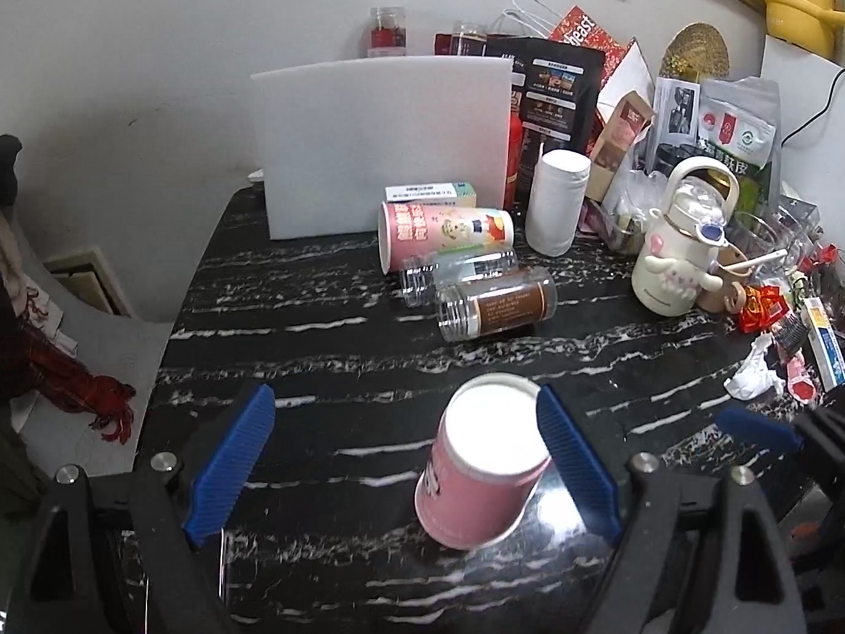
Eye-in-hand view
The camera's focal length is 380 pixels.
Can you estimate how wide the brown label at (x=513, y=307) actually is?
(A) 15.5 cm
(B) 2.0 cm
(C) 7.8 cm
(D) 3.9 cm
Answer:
D
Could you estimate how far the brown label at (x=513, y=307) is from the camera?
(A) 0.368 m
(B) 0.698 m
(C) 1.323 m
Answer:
A
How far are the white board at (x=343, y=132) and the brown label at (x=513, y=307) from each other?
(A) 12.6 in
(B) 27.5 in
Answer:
A
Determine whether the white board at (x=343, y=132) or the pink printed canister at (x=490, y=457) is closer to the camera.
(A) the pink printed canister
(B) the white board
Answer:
A
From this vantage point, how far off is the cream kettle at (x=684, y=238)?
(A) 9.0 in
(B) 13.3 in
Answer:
B
